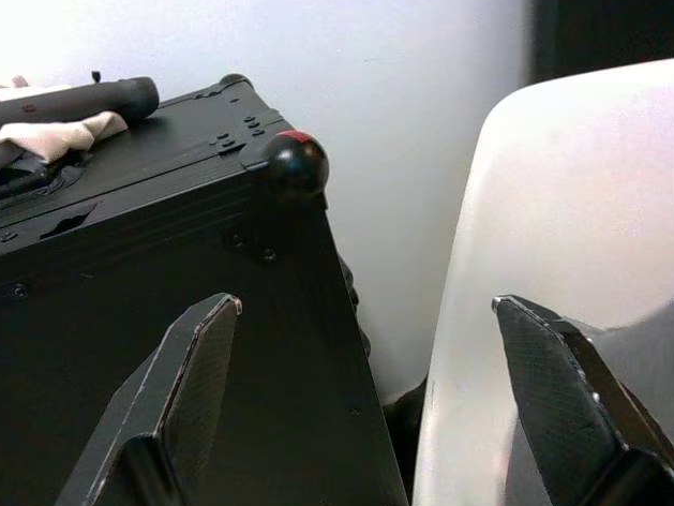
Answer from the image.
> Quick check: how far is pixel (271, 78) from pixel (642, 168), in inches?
I get 16.3 inches.
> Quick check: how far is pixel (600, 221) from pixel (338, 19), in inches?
I get 14.8 inches.
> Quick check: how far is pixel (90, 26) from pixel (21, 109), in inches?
I get 7.2 inches.
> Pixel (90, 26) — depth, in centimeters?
About 47.3 centimeters.
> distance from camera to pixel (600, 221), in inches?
16.0 inches from the camera.
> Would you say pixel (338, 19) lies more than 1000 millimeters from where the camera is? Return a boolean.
False
